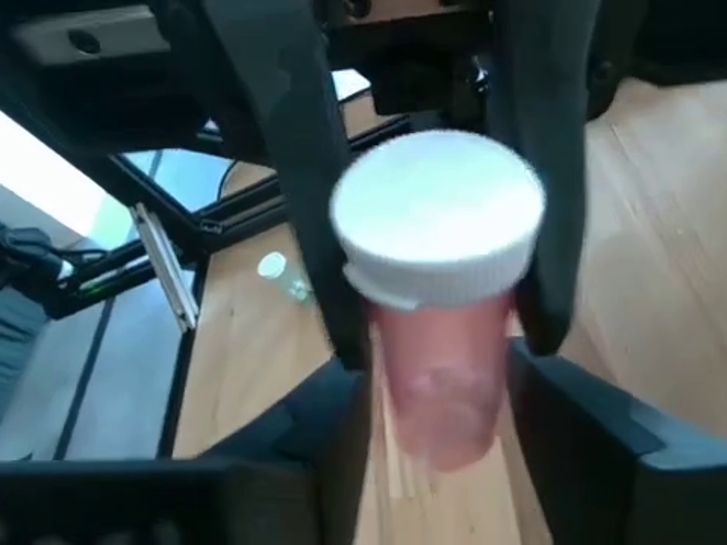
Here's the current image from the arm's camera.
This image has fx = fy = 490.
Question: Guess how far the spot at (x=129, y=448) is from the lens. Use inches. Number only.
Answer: 64.6

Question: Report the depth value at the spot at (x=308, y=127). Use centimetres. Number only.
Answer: 8.0

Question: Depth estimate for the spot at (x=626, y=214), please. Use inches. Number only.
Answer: 14.8

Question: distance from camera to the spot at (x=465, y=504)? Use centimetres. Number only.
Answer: 32.2

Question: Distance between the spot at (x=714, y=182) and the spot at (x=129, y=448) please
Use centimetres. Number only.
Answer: 176.2

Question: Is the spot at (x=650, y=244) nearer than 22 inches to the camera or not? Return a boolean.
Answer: true

